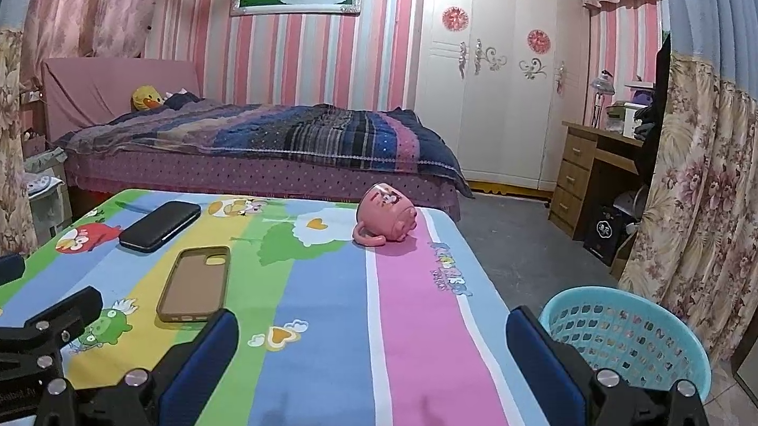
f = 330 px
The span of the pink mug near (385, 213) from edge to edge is 8.5 centimetres.
